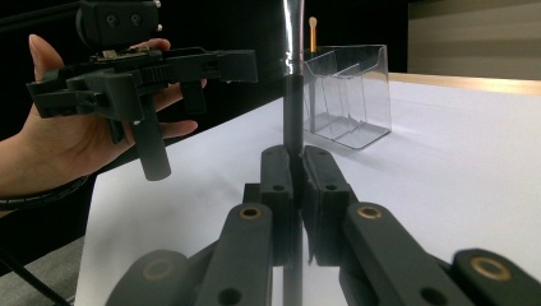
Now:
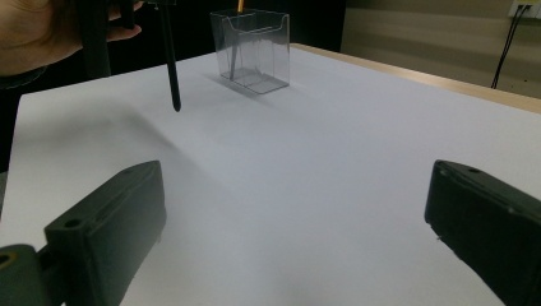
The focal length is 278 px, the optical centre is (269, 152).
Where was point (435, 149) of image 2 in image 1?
out of view
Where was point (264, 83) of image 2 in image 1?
[358, 133]
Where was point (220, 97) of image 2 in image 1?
hidden
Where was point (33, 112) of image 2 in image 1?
[107, 196]
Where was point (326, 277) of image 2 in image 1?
out of view
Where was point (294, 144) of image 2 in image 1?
[442, 235]
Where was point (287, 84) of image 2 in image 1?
[389, 131]
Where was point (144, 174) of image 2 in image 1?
on the gripper
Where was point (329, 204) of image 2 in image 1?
out of view
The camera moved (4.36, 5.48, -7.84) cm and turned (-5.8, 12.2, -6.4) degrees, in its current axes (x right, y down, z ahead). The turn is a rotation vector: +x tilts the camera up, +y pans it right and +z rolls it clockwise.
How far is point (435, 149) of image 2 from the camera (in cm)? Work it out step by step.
In image 1: out of view, so can't triangulate
Estimated depth ≈ 26.5 cm
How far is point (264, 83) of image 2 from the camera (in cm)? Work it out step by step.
In image 1: (358, 133)
Lens distortion: small
Without the rotation = (358, 133) rotated by (5.8, -12.2, 6.4) degrees = (300, 112)
Disparity in x = 300 - 264 = 36 px
Pixels from centre = 300 - 269 = 31 px
Depth = (focal length × move right - pixels from centre × move ahead) / disparity = (278 × 4.36 - 31 × (-7.84)) / 36 = (1212.08 - (-243.04)) / 36 = 1455.12 / 36 = 40.4 cm
